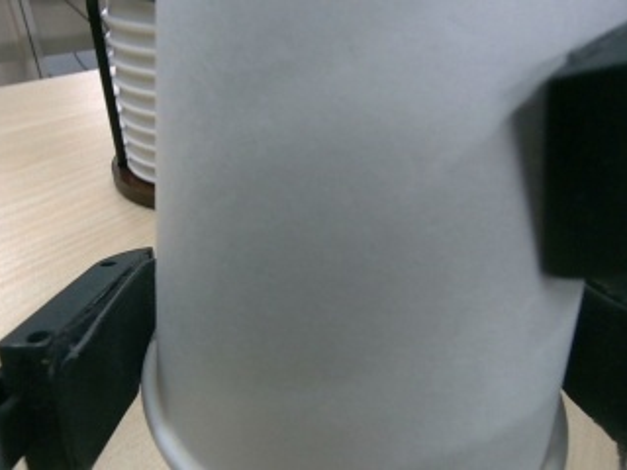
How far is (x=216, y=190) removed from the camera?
53 millimetres

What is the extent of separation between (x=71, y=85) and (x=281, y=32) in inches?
20.19

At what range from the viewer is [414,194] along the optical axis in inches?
1.83

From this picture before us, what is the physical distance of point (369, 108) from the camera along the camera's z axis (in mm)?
44

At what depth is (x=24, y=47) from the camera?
1.496 meters

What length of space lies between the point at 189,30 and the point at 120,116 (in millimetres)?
254

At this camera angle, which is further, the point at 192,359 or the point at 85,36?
the point at 85,36

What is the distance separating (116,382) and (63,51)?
1.905 m

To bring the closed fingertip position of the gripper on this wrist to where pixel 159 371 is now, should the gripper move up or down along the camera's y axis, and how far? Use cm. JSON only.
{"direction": "down", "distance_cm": 1.7}

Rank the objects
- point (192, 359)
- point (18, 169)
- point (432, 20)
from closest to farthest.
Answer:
point (432, 20) → point (192, 359) → point (18, 169)

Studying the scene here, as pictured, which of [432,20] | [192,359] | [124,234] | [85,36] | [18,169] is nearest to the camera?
[432,20]

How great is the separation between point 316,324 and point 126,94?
255mm

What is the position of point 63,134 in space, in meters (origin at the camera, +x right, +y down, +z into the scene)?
(-0.216, -0.087, 0.363)

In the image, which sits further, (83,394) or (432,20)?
(83,394)

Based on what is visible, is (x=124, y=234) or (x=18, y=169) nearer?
(x=124, y=234)

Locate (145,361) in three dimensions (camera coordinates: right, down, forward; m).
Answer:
(-0.032, 0.024, 0.081)

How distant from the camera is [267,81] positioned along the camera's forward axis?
46mm

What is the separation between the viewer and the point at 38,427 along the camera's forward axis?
0.061 meters

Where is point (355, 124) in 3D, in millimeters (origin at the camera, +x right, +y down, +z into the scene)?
(4, -12, 45)

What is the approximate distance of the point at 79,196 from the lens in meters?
0.288

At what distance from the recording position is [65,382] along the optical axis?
60 mm

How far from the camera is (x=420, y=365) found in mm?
54

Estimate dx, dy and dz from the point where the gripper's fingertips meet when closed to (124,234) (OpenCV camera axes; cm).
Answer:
(-12.5, -0.8, 14.7)

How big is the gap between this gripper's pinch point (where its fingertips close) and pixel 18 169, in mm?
304

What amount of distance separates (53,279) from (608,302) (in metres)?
0.242

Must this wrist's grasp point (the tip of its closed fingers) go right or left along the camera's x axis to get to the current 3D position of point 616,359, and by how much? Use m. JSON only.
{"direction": "right", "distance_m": 0.041}

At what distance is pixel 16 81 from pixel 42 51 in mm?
154
